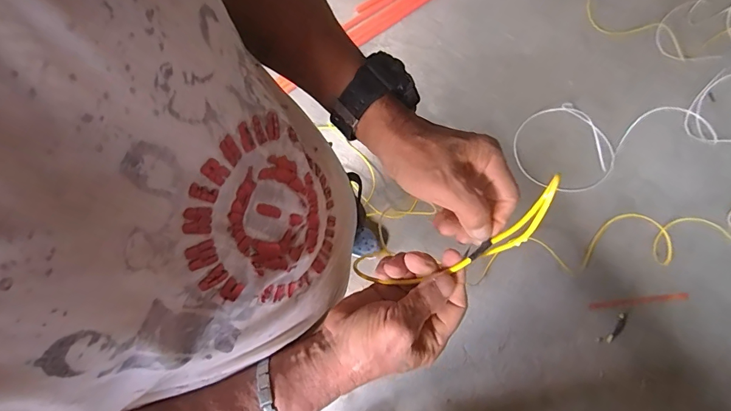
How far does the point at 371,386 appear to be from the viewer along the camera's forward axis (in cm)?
121.1

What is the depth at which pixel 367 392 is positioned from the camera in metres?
1.191

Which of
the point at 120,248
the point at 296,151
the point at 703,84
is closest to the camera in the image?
the point at 120,248

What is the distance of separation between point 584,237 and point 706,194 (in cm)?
44.1

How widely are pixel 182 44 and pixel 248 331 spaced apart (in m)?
0.177

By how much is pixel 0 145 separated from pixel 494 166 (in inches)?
10.56

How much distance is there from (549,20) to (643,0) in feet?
1.176

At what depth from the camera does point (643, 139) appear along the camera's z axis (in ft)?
4.691

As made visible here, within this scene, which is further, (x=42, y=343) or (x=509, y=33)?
(x=509, y=33)

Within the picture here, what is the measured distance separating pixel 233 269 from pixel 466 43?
4.645 feet

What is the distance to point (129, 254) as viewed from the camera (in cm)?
18.4

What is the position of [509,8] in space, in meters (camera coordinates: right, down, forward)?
(0.541, -0.739, 1.563)

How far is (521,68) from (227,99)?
141.6cm

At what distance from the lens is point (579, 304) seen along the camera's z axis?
1264 millimetres

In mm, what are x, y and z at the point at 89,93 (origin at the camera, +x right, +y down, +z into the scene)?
(-107, -43, 161)

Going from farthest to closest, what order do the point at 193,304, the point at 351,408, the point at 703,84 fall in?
the point at 703,84, the point at 351,408, the point at 193,304

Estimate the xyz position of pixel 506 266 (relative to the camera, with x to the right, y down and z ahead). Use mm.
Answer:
(442, 191, 1304)

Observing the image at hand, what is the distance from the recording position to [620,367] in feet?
3.966

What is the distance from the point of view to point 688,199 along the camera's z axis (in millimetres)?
1366

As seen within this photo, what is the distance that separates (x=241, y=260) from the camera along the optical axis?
0.828ft

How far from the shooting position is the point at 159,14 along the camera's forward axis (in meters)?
0.175

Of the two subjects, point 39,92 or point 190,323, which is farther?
point 190,323

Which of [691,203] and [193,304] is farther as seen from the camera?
[691,203]
